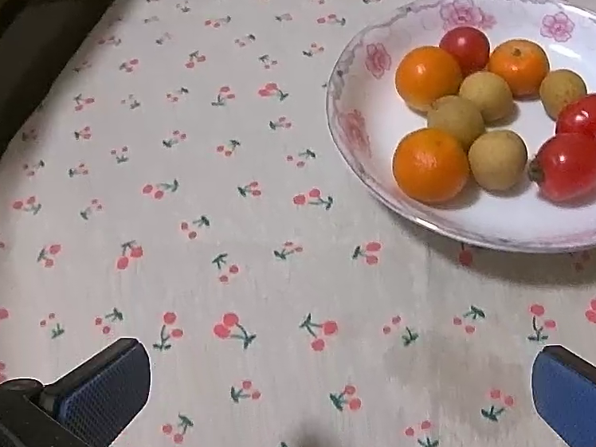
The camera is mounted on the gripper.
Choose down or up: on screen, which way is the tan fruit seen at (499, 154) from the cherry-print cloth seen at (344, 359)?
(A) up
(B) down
(A) up
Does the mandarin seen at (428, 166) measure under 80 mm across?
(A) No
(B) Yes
(B) Yes
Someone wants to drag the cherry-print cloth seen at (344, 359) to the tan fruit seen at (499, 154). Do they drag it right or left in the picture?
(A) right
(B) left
(A) right
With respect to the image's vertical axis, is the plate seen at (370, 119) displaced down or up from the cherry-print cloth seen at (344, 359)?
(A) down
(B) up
(B) up
